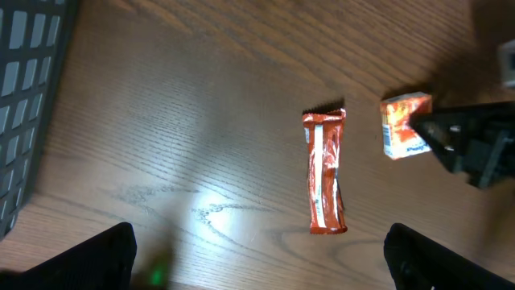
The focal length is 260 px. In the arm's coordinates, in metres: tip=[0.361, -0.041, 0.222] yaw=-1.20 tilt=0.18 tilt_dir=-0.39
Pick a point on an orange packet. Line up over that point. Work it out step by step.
Orange packet: at (323, 124)
Going straight down, the gripper lands at: (234, 112)
Error right in the image ≈ 0.104 m
Error up in the image ≈ -0.013 m
Image right, in the arm's axes = (cos(yaw), sin(yaw)) = (cos(-1.20), sin(-1.20)) = (0.362, -0.932)
Image up, in the arm's axes = (-sin(yaw), cos(yaw)) = (0.932, 0.362)
Move = error right × image right + error up × image up = 0.104 × (0.362, -0.932) + (-0.013) × (0.932, 0.362) = (0.026, -0.102) m
New position = tip + move = (0.361, -0.041) + (0.026, -0.102) = (0.387, -0.143) m
Length of the move = √(0.026² + (-0.102)²) = 0.105 m
Lined up before moving (within 0.02 m)? 0.105 ≥ 0.02, so no
